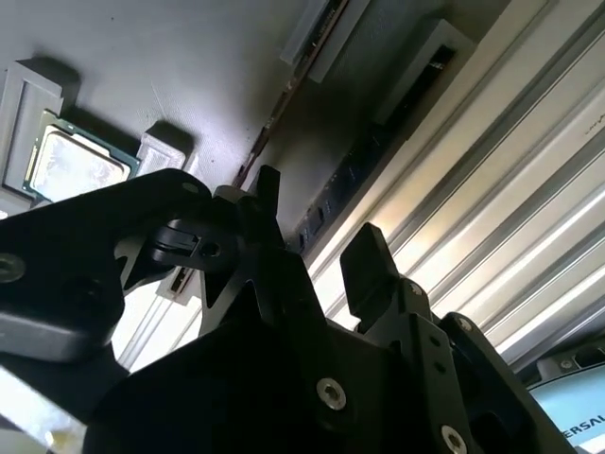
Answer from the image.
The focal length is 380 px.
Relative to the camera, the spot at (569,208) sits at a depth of 17.4 centimetres.
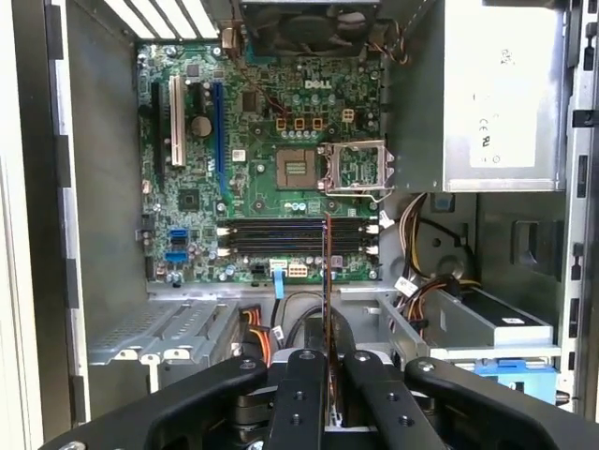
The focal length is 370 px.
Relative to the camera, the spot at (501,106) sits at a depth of 23.6 centimetres.
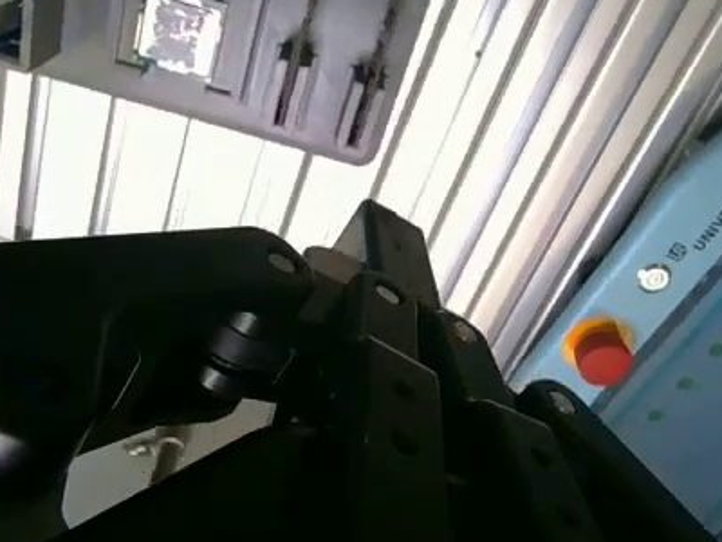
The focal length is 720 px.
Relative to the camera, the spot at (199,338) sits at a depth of 10.3 centimetres.
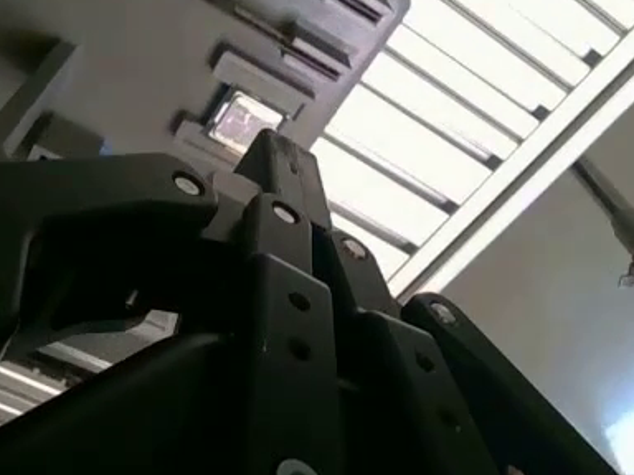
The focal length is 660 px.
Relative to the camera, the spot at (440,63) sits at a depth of 36.8 centimetres.
